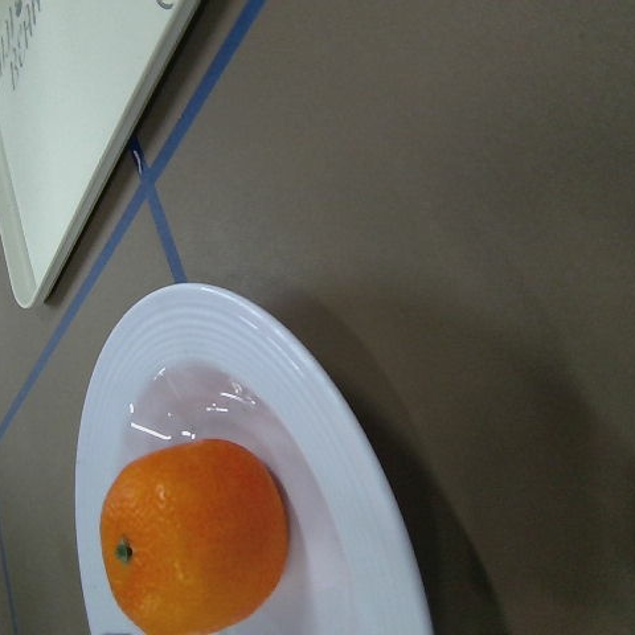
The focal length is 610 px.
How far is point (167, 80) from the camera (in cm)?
30.4
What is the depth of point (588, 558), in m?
0.151
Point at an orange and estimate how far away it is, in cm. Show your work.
Location: (192, 519)
Edges: (105, 561), (285, 516)
Size in the image = √((285 − 105)² + (561 − 516)²) = 186 px
True size ≈ 6.7 cm
Depth = focal length × true size / size in the image = 610 × 6.7 / 186 = 22.0 cm
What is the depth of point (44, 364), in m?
0.462
